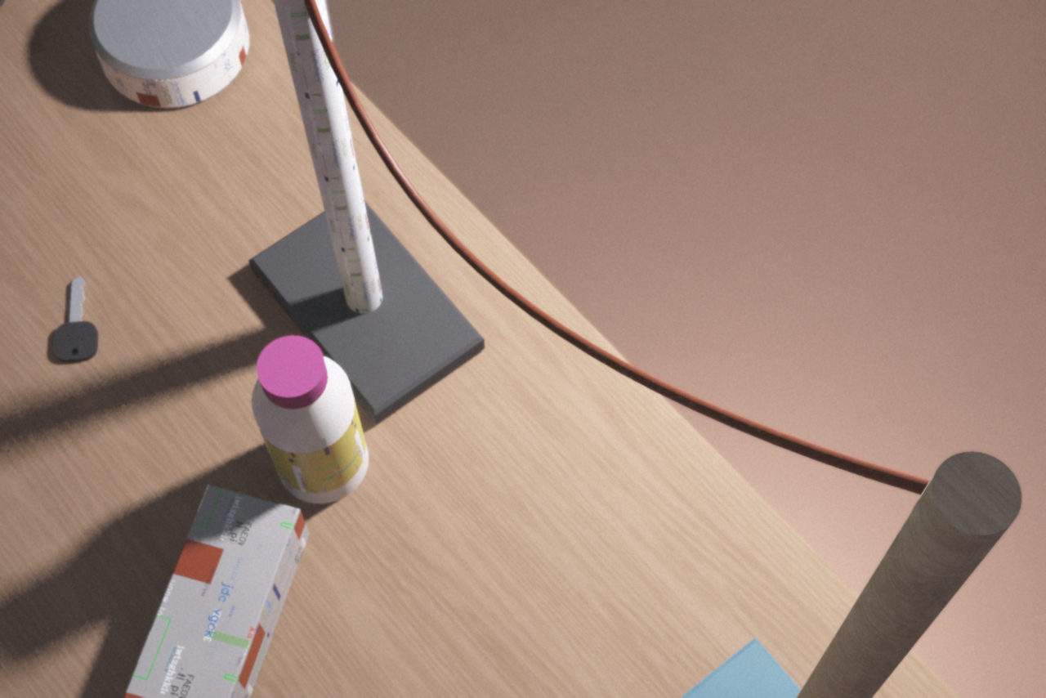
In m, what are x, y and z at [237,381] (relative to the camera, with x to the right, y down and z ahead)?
(-0.148, 0.017, 0.800)

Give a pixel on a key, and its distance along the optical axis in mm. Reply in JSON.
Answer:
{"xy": [76, 331], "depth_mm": 810}

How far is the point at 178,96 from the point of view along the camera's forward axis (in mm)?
862

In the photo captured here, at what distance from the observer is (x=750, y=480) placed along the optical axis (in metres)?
1.439

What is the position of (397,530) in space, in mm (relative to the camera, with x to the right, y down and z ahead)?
(-62, 90, 763)

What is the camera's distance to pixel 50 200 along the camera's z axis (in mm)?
850

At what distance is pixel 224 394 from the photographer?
0.797 meters

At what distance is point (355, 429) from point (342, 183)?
0.390ft

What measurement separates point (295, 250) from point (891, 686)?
37.2 cm

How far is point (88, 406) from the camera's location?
0.795m

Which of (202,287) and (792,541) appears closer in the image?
(792,541)

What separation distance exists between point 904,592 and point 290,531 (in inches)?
15.03

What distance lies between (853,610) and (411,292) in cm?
39.6

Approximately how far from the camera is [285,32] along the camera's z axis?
1.949 feet

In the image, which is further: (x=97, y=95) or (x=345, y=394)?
(x=97, y=95)

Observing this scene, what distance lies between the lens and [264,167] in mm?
857

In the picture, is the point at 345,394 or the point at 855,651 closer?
the point at 855,651

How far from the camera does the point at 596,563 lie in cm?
75.5
